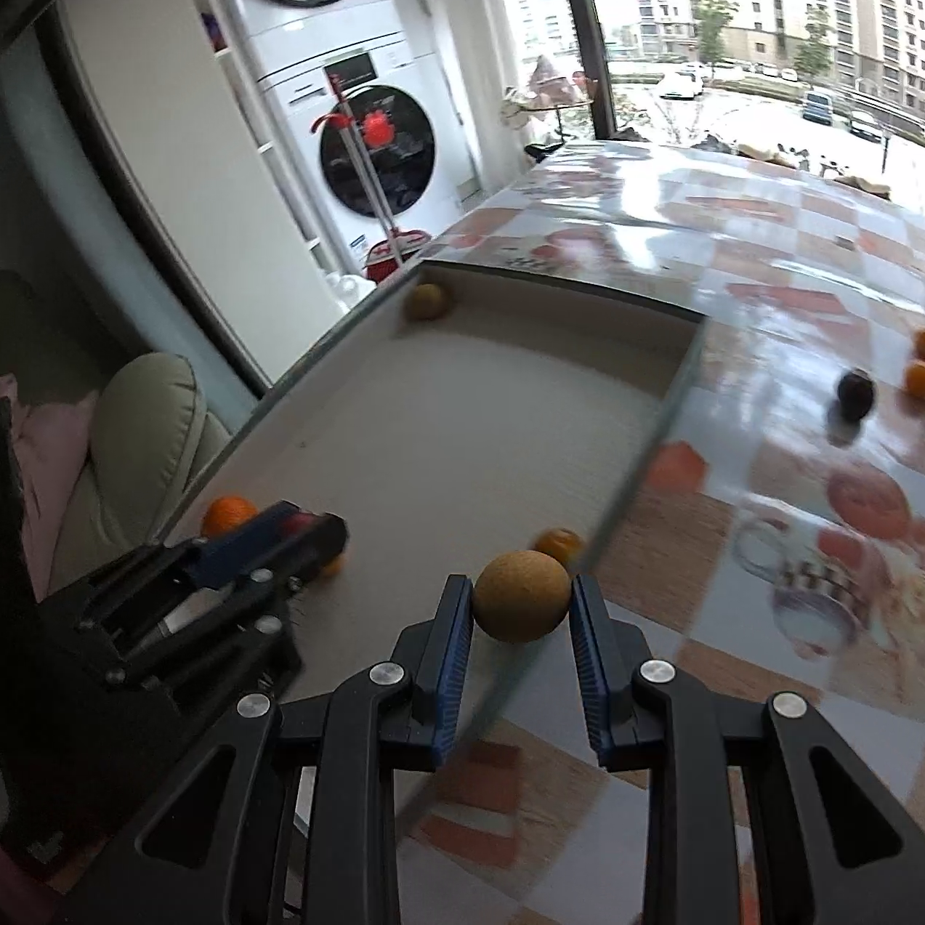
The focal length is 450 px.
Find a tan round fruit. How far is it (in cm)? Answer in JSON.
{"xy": [522, 595], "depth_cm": 10.8}
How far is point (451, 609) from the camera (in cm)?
10.2
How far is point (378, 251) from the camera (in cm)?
120.9
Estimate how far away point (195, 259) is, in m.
0.625
